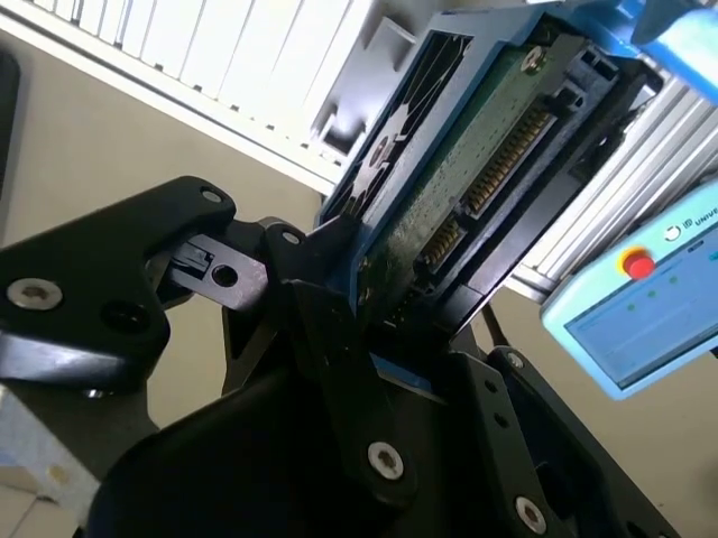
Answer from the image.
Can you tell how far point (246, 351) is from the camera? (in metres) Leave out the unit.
0.099
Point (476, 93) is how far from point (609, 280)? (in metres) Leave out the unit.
0.486
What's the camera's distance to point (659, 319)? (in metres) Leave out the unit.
0.552
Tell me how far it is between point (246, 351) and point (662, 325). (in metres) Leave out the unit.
0.618
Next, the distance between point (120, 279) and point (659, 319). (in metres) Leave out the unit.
0.639
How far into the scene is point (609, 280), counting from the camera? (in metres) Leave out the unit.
0.515
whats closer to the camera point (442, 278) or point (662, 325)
point (442, 278)
